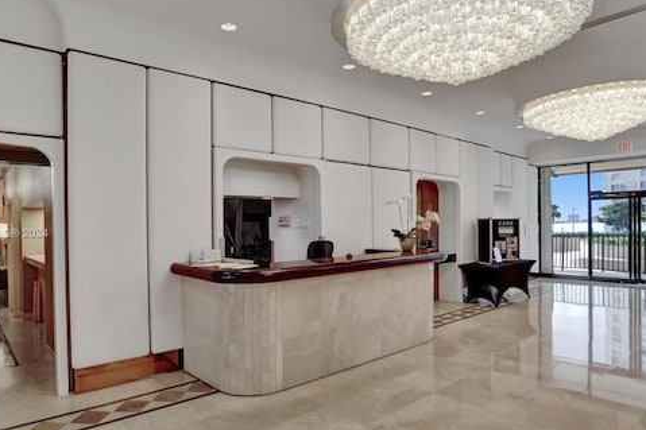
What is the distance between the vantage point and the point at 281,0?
411 centimetres

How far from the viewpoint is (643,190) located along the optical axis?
1086 cm

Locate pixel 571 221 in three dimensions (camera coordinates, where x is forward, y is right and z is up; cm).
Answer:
(1198, 684, -21)

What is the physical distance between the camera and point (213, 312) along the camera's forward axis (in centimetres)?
399

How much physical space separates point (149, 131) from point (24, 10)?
57.0 inches

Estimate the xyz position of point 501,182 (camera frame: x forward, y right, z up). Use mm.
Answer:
(10316, 4229, 754)

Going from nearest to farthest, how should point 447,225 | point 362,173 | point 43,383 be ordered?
point 43,383 < point 362,173 < point 447,225

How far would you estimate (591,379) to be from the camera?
4.19 m

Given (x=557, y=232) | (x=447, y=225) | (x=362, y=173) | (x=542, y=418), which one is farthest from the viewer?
(x=557, y=232)

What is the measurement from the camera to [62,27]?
396 cm

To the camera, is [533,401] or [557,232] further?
[557,232]

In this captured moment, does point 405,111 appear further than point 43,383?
Yes

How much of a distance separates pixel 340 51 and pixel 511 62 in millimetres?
2091

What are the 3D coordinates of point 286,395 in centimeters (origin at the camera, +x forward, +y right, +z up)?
(377, -33, -165)

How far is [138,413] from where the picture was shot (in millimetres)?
3423

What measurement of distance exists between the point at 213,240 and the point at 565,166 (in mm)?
10848

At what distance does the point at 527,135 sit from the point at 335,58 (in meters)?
7.13

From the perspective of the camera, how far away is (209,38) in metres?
4.80

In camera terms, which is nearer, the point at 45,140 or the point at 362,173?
the point at 45,140

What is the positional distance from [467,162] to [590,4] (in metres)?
5.68

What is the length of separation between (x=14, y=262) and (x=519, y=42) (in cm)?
821

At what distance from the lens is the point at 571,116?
629cm

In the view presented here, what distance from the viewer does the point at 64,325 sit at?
3.91m
